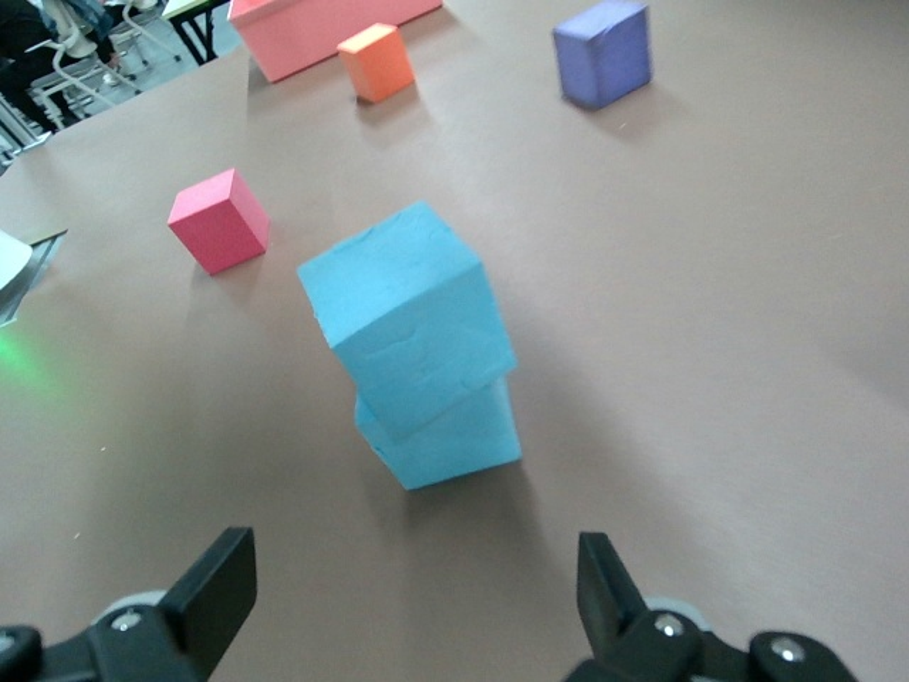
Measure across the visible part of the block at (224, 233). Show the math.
Real size ≈ 7.9 cm
Opposite edges: (199, 183), (239, 262)
Size in the image = sqrt((239 - 199)^2 + (262 - 183)^2) = 89 px
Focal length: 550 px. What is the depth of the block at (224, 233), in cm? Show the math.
Depth = focal length * real size / size in the image = 550 * 7.9 / 89 = 48.8 cm
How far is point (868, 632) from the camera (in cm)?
18.7
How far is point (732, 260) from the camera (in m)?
0.32
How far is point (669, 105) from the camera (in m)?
0.46
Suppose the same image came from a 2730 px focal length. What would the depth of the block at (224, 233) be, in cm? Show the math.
Depth = focal length * real size / size in the image = 2730 * 7.9 / 89 = 242.3 cm
